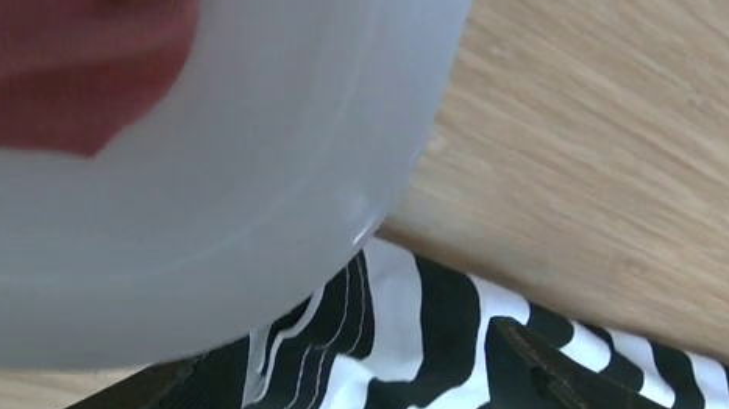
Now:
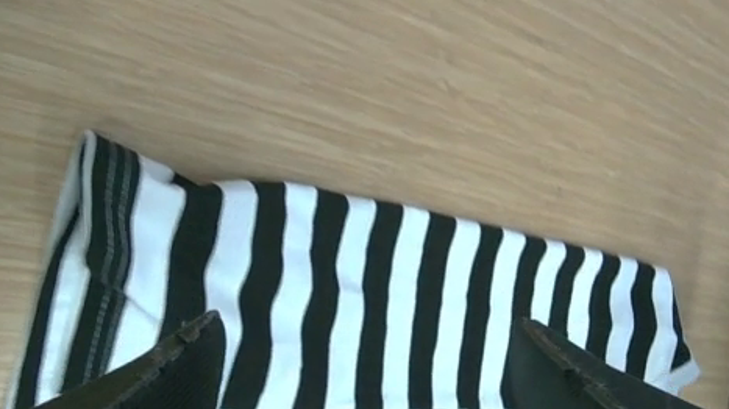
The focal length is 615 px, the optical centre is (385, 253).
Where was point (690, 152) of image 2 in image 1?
out of view
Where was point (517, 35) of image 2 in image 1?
out of view
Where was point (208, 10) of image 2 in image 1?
out of view
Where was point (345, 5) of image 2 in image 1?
out of view
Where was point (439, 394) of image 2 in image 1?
out of view
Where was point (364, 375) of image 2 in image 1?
out of view
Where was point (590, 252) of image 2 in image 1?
out of view
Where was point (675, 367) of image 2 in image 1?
out of view
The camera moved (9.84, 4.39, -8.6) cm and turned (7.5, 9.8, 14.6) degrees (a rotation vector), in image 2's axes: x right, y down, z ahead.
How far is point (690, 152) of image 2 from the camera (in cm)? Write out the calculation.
Match in image 1: out of view, so can't triangulate
Estimated depth: about 49.3 cm
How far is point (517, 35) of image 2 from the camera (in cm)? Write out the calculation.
Match in image 1: out of view, so can't triangulate
Estimated depth: about 38.8 cm
